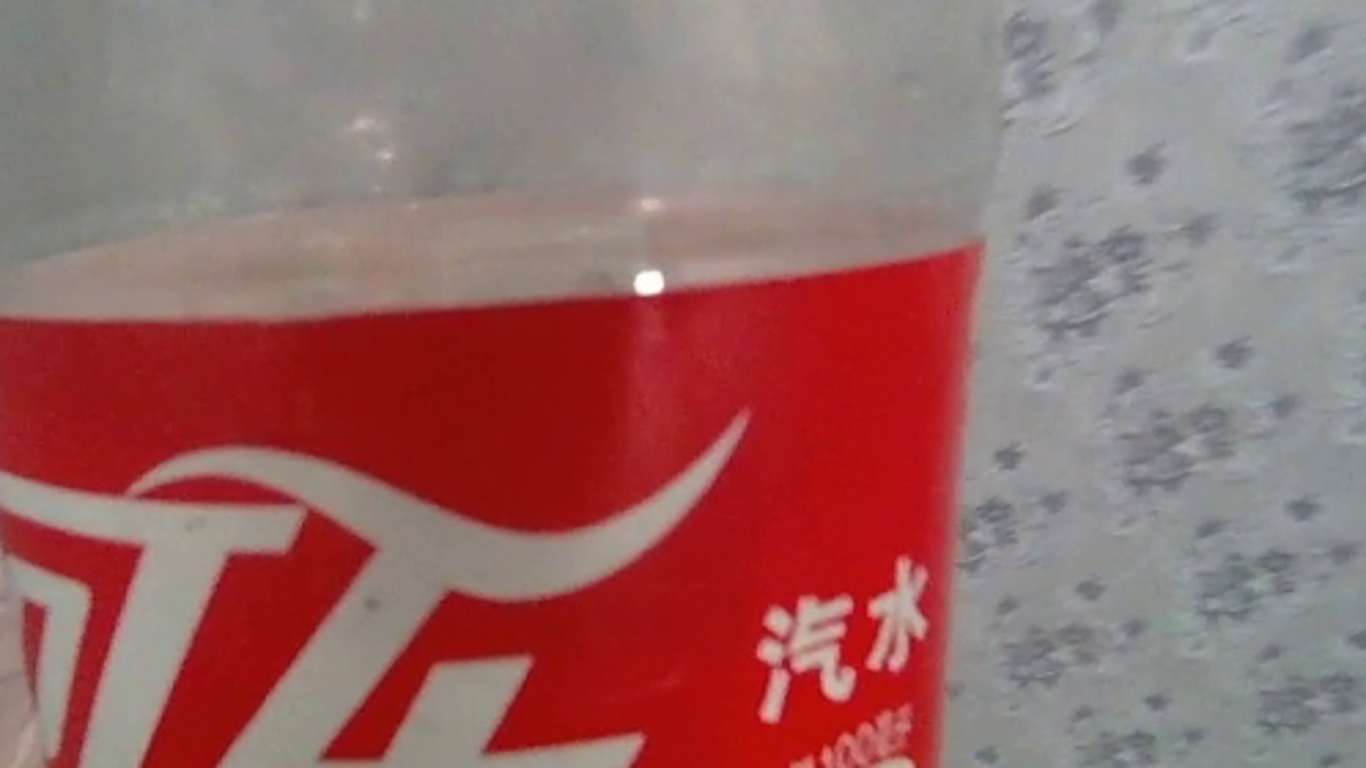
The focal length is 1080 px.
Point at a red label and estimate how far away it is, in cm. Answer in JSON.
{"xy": [486, 651], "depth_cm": 4.8}
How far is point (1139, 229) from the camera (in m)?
0.364
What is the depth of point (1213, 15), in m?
0.319
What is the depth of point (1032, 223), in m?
0.371
